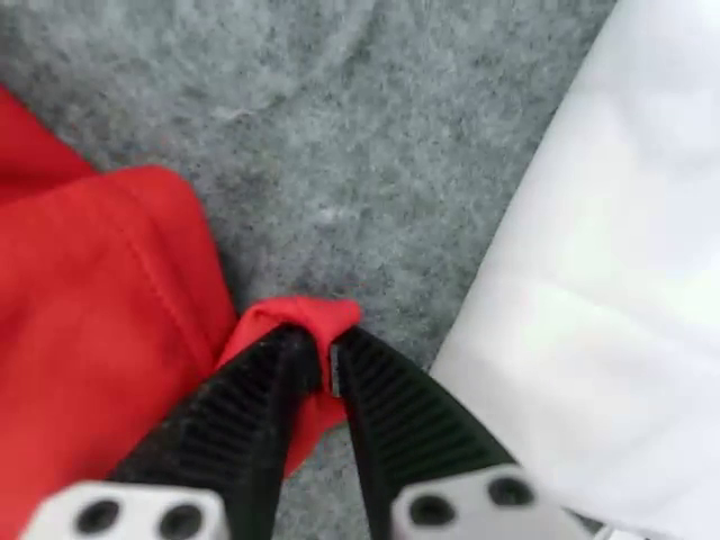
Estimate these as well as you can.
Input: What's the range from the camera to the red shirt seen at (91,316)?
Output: Roughly 4 inches
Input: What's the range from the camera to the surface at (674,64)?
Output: Roughly 4 inches
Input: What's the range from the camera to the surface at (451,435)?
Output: Roughly 4 inches
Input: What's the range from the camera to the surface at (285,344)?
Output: Roughly 5 inches
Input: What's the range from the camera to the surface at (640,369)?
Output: Roughly 5 inches
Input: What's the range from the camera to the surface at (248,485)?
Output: Roughly 3 inches
